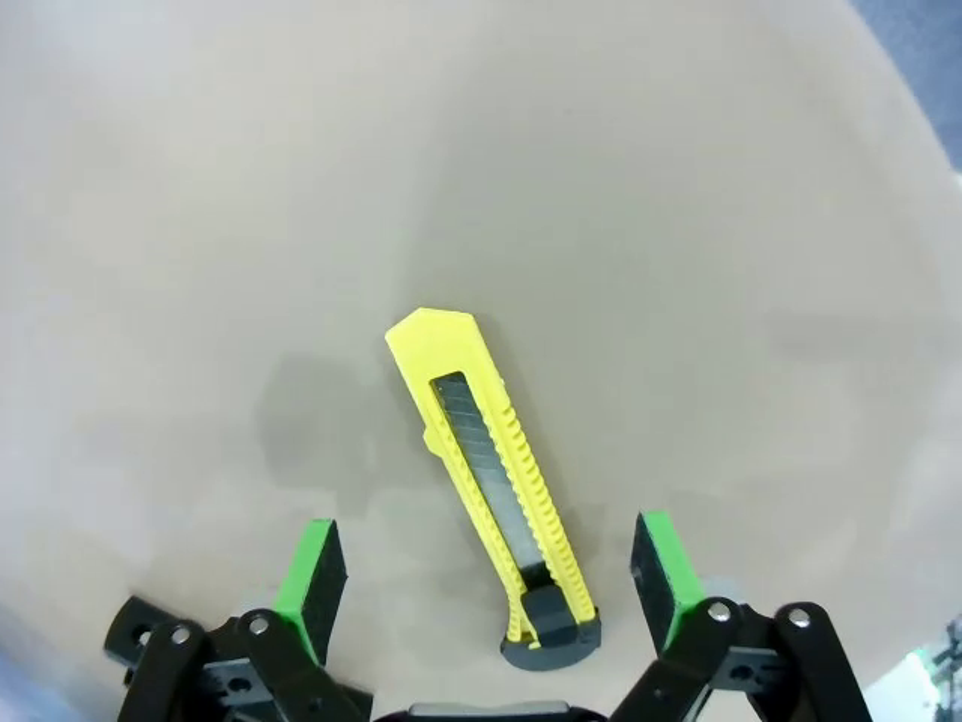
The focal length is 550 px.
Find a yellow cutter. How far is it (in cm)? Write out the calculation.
Location: (472, 427)
Edge pixels: (461, 499), (539, 470)
Apparent size = √((539 − 461)² + (499 − 470)²) = 83 px
Real size ≈ 2.4 cm
Distance from the camera = focal length × real size / apparent size = 550 × 2.4 / 83 = 15.9 cm
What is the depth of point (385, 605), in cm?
18.8
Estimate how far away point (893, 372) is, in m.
0.148
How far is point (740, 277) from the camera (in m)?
0.137
